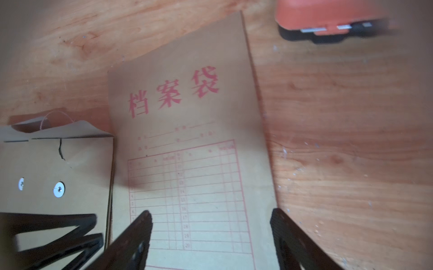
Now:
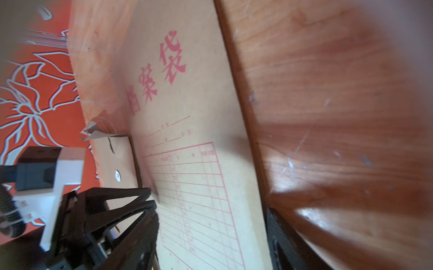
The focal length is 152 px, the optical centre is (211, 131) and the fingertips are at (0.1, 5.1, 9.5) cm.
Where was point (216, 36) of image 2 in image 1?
[249, 80]
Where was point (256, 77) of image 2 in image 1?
[268, 105]
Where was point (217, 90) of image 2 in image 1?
[245, 107]
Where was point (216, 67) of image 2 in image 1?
[246, 95]
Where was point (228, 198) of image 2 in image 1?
[242, 185]
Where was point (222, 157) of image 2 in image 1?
[241, 150]
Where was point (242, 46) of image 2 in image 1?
[261, 88]
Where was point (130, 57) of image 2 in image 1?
[150, 69]
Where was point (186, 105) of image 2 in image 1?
[212, 114]
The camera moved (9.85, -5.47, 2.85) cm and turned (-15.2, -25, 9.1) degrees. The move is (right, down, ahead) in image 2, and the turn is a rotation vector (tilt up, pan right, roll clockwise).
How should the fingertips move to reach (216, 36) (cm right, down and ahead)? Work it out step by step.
In image 1: (249, 80)
Lens distortion: small
Without the rotation = (249, 80) rotated by (15.2, 25, -9.1) degrees = (332, -8)
Parallax in x = 332 − 216 = 116 px
Pixels from centre = 332 − 211 = 121 px
Depth = (focal length × move right − pixels from centre × move ahead) ÷ parallax = (152 × 9.85 − 121 × 2.85) ÷ 116 = (1497.2 − 344.85) ÷ 116 = 1152.35 ÷ 116 = 9.9 cm
Right of the camera ≈ 0.3 cm
Down from the camera ≈ -5.8 cm
Offset = (right, down, depth) − fingertips = (0.3, -5.8, 9.9) − (0.1, 5.1, 9.5) = (0.2, -10.9, 0.4) cm
Between the fingers? no
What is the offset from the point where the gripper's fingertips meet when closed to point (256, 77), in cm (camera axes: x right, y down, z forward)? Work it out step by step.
In image 1: (268, 105)
Lens distortion: small
Without the rotation = (268, 105) rotated by (15.2, 25, -9.1) degrees = (368, 21)
Parallax in x = 368 − 256 = 112 px
Pixels from centre = 368 − 211 = 157 px
Depth = (focal length × move right − pixels from centre × move ahead) ÷ parallax = (152 × 9.85 − 157 × 2.85) ÷ 112 = (1497.2 − 447.45) ÷ 112 = 1049.75 ÷ 112 = 9.4 cm
Right of the camera = (x − centre x) × depth ÷ focal length = (256 − 211) × 9.4 ÷ 152 = 2.8 cm
Down from the camera = (y − centre y) × depth ÷ focal length = (77 − 131) × 9.4 ÷ 152 = -3.3 cm
Offset = (right, down, depth) − fingertips = (2.8, -3.3, 9.4) − (0.1, 5.1, 9.5) = (2.7, -8.4, -0.1) cm
Between the fingers? no
